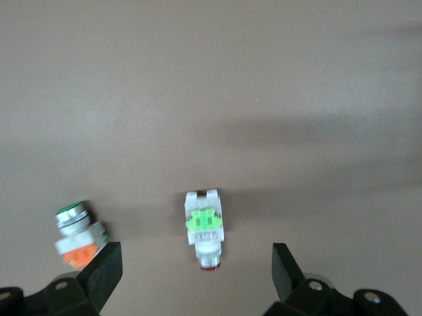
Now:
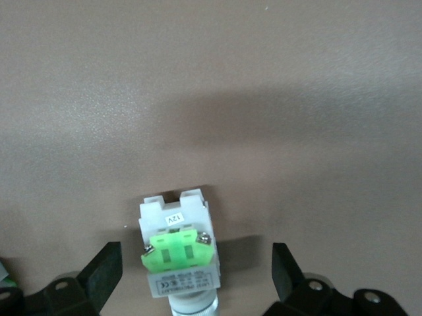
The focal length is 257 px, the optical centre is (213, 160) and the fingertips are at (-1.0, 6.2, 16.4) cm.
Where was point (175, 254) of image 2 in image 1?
[203, 221]
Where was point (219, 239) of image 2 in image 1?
[224, 218]
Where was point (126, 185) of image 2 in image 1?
[176, 185]
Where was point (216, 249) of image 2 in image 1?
[222, 221]
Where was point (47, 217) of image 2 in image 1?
[128, 201]
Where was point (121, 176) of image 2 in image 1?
[173, 178]
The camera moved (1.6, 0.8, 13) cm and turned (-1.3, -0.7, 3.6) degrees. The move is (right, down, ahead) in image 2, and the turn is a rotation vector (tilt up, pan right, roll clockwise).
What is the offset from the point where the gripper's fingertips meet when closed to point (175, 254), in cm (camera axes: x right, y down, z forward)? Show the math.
Match in image 1: (203, 221)
Lens distortion: small
Corrected for the turn = (203, 221) rotated by (1.3, 0.7, -3.6) degrees = (210, 215)
Parallax in y = 215 - 254 = -39 px
Pixels from centre = 215 - 160 = 55 px
Depth = (focal length * move down - pixels from centre * move ahead) / parallax = (257 * 0.8 - 55 * 13) / (-39) = (205.6 - 715) / (-39) = -509.4 / (-39) = 13.1 cm
Right of the camera = (x - centre x) * depth / focal length = (175 - 213) * 13.1 / 257 = -1.9 cm
Down from the camera = (y - centre y) * depth / focal length = (254 - 160) * 13.1 / 257 = 4.8 cm
From the fingertips = (right, down, depth) - fingertips = (-1.9, 4.8, 13.1) - (-1.0, 6.2, 16.4) = (-0.9, -1.4, -3.3) cm
Would closing now pinch that exact spot? maybe
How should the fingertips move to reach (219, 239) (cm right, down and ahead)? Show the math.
Match in image 1: (224, 218)
Lens distortion: small
Corrected for the turn = (224, 218) rotated by (1.3, 0.7, -3.6) degrees = (231, 211)
Parallax in y = 211 - 239 = -28 px
Pixels from centre = 211 - 160 = 51 px
Depth = (focal length * move down - pixels from centre * move ahead) / parallax = (257 * 0.8 - 51 * 13) / (-28) = (205.6 - 663) / (-28) = -457.4 / (-28) = 16.3 cm
Right of the camera = (x - centre x) * depth / focal length = (219 - 213) * 16.3 / 257 = 0.4 cm
Down from the camera = (y - centre y) * depth / focal length = (239 - 160) * 16.3 / 257 = 5.0 cm
From the fingertips = (right, down, depth) - fingertips = (0.4, 5.0, 16.3) - (-1.0, 6.2, 16.4) = (1.4, -1.2, -0.1) cm
Would closing now pinch that exact spot? maybe
